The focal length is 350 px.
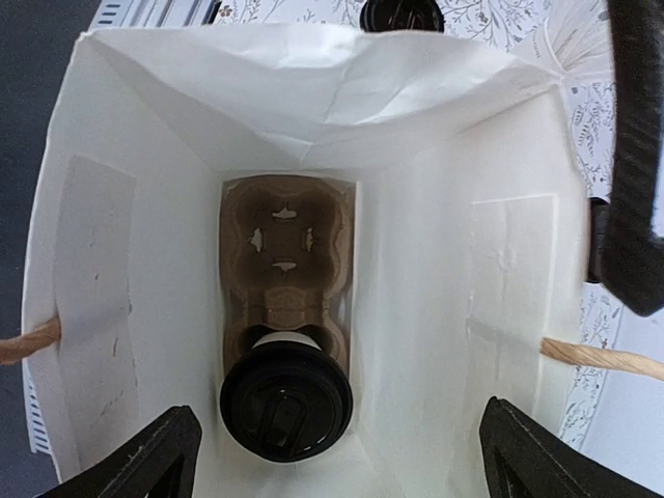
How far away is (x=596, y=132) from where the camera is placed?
1.427 ft

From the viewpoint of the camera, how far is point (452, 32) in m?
0.365

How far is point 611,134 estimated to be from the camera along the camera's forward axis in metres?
0.447

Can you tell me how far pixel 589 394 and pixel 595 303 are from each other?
16.7 cm

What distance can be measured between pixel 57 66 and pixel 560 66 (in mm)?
523

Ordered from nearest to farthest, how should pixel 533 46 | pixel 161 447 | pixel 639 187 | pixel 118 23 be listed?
1. pixel 639 187
2. pixel 161 447
3. pixel 118 23
4. pixel 533 46

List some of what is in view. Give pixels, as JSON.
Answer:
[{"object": "brown cardboard carrier", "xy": [282, 244]}]

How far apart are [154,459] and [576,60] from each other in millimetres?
437

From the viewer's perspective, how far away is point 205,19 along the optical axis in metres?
0.297

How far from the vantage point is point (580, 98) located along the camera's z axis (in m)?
0.424

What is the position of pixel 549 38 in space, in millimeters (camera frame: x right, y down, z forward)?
(222, -214, 274)

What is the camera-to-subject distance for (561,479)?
5.1cm

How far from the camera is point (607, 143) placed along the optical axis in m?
0.444

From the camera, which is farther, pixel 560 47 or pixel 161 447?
pixel 560 47

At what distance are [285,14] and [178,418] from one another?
374 mm

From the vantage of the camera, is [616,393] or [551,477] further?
[616,393]

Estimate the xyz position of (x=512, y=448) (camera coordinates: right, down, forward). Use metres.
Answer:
(0.046, 0.052, 0.073)

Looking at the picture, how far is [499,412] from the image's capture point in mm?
83
